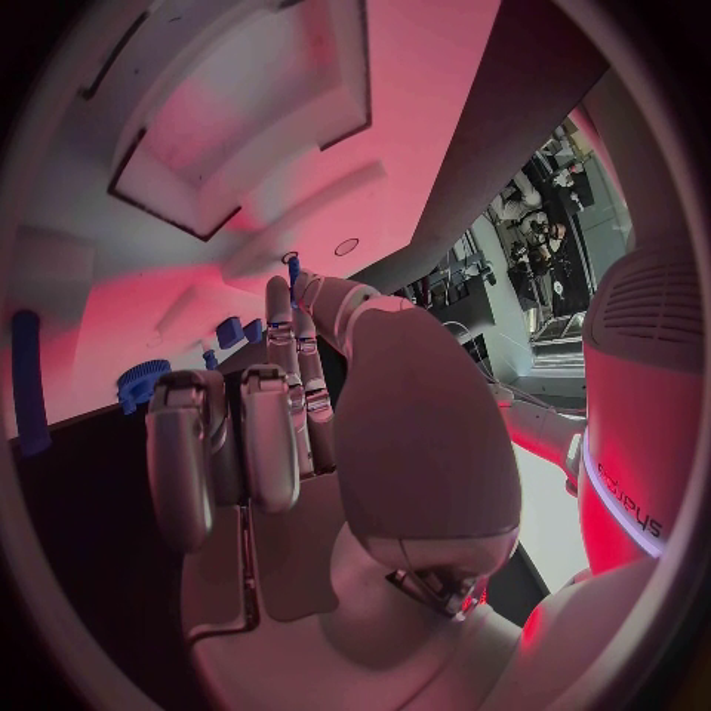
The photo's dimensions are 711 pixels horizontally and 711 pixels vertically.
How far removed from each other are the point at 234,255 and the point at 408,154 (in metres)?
0.113

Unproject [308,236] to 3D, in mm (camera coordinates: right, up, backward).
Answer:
(-27, 61, -118)

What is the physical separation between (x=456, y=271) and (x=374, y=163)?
57.45 inches

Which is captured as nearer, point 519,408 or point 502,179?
point 502,179

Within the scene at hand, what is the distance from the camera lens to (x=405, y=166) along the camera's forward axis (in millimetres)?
101

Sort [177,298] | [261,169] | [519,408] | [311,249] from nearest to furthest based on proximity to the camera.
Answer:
1. [261,169]
2. [177,298]
3. [311,249]
4. [519,408]

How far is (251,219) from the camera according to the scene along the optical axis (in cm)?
8.5

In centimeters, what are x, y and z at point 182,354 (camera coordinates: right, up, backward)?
(-17.9, 0.0, -17.0)

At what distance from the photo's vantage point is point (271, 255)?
0.115m

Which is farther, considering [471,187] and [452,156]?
[471,187]

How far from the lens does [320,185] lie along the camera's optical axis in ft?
0.291

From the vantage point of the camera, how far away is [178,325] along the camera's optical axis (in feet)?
0.387

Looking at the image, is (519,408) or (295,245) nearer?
(295,245)

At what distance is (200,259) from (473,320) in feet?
5.123

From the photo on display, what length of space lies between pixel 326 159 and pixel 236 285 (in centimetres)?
9.0

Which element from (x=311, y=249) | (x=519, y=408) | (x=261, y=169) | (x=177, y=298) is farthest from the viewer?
(x=519, y=408)

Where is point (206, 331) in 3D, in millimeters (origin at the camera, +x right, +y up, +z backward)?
(-129, 17, -152)

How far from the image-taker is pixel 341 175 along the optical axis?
0.088 m

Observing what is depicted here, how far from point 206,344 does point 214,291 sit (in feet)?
0.282

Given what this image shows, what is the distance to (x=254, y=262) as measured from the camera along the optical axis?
0.365 ft

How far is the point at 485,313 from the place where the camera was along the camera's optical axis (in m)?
1.265

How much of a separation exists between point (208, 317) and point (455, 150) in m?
0.211

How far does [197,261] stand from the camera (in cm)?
8.6
